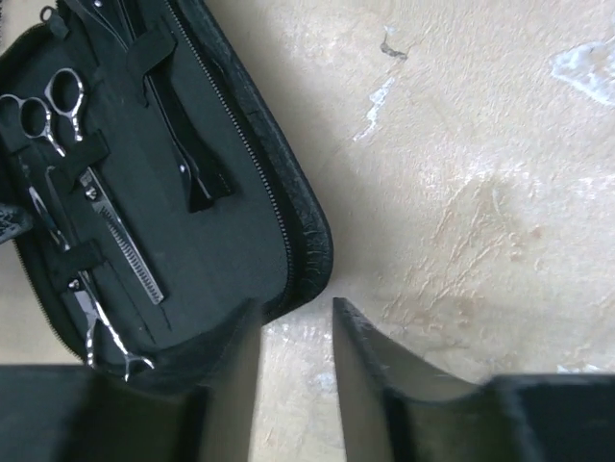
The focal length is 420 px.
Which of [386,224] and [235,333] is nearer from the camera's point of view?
[235,333]

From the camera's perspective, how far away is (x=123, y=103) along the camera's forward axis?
0.723 feet

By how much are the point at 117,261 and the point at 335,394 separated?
0.14m

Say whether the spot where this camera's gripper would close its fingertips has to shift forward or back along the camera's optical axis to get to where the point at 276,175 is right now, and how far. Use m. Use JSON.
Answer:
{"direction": "forward", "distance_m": 0.027}

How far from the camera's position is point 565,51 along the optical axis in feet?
0.51

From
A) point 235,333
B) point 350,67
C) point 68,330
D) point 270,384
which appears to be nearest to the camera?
point 235,333

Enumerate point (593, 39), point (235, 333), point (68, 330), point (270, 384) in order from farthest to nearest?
point (68, 330)
point (270, 384)
point (593, 39)
point (235, 333)

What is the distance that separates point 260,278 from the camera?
196mm

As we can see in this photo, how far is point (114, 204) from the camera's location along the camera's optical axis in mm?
227

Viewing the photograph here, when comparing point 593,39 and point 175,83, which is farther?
point 175,83

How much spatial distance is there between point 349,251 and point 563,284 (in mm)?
85

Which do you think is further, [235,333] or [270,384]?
[270,384]

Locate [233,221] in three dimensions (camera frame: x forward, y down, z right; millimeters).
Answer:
(198, -4, -35)

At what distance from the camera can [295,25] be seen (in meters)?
0.19

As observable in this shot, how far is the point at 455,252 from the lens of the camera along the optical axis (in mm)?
172

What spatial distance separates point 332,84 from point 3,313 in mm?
271

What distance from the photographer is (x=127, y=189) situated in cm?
22.4

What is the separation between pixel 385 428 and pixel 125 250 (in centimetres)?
20.2

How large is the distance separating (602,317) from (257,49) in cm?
18.5

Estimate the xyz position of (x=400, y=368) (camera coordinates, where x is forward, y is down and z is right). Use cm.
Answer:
(8.2, 2.7, 1.8)

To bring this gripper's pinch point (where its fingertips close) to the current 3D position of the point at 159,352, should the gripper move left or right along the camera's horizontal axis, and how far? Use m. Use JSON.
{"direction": "left", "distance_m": 0.077}

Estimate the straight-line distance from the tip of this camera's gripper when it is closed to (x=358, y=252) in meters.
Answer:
0.05

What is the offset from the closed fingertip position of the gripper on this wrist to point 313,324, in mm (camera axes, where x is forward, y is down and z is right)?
(50, 16, 7)

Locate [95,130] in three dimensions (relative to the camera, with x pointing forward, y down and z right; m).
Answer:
(0.231, -0.056, -0.118)

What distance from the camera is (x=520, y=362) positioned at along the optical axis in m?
0.17

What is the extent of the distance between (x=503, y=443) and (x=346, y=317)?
3.37 inches

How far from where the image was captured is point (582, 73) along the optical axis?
0.15m
